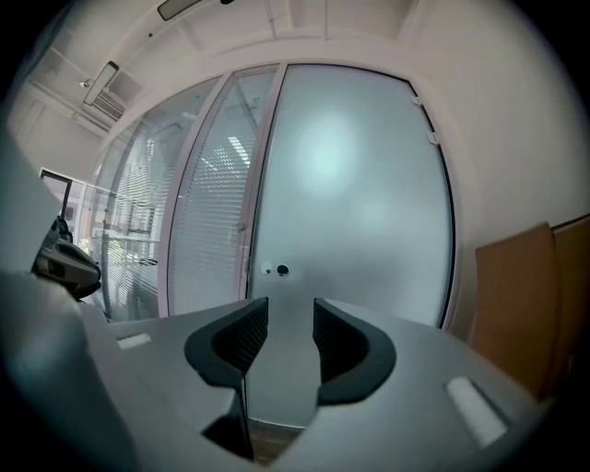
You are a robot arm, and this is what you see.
Q1. Pixel <396, 230> — depth?
A1. Seen from the camera, pixel <396, 230> lies at a depth of 0.442 metres.

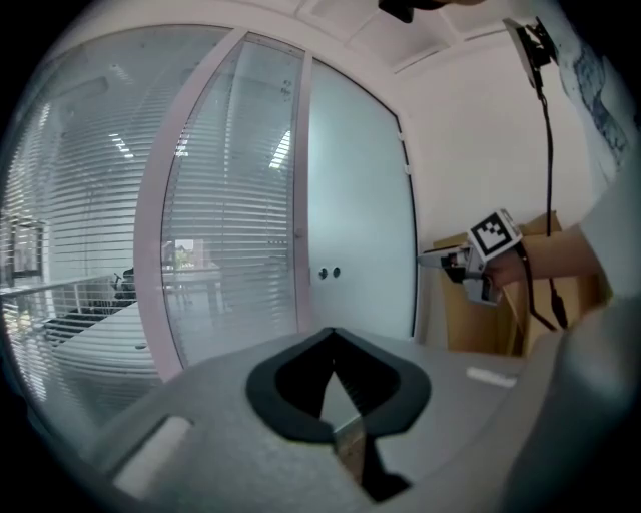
Q2. The door at <357, 219> — depth?
A2. Seen from the camera, the door at <357, 219> lies at a depth of 0.657 metres.

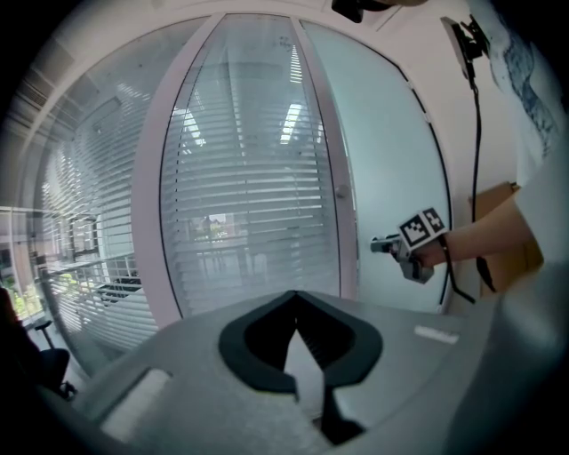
Q3. The door at <382, 159> — depth?
A3. Seen from the camera, the door at <382, 159> lies at a depth of 0.365 metres.

